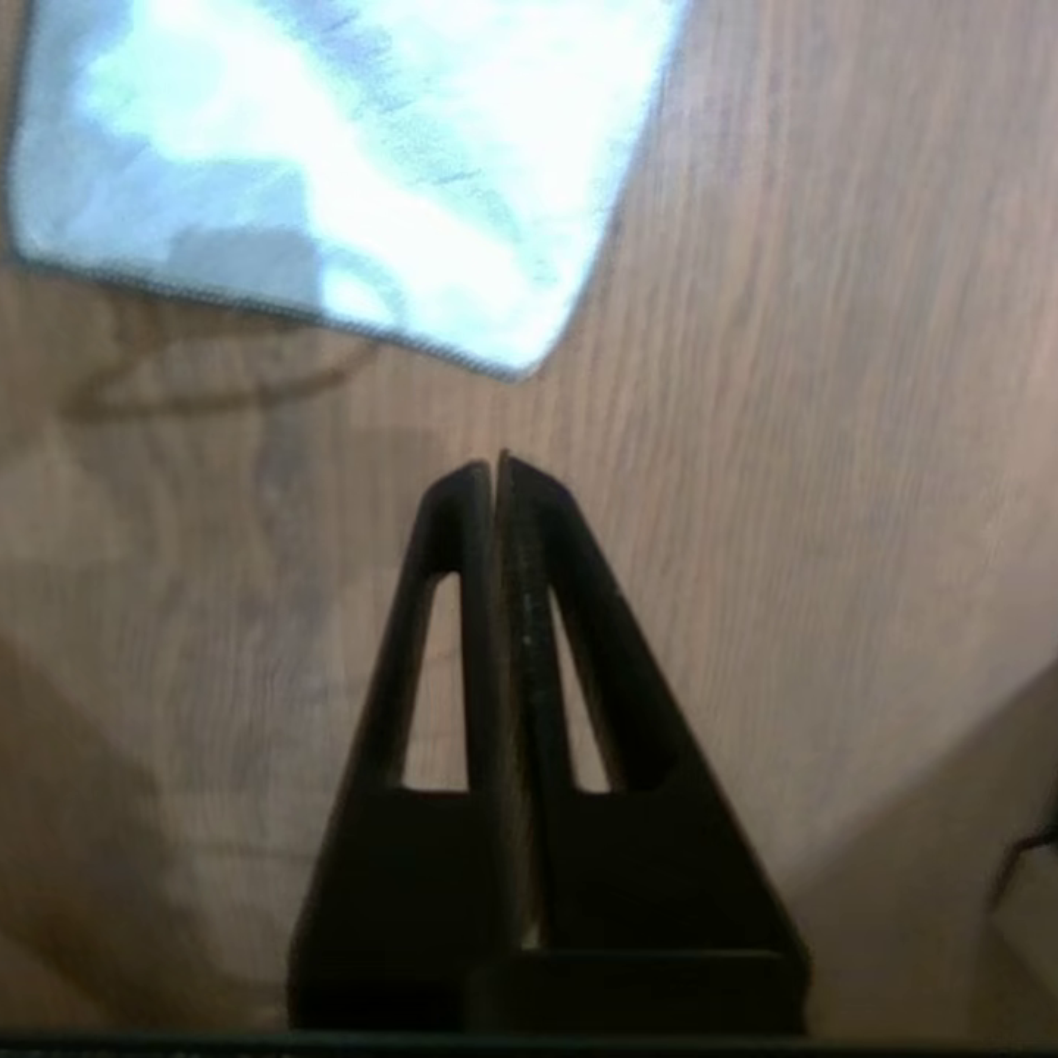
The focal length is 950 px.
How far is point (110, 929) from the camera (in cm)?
44.3
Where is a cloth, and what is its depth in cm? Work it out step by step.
Location: (340, 163)
Opposite edges: (9, 188), (619, 188)
Apparent span = 619 - 9 = 610 px
True span ≈ 19.2 cm
Depth = focal length * true span / apparent span = 950 * 19.2 / 610 = 29.9 cm
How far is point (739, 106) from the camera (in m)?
0.320
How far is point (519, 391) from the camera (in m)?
0.352
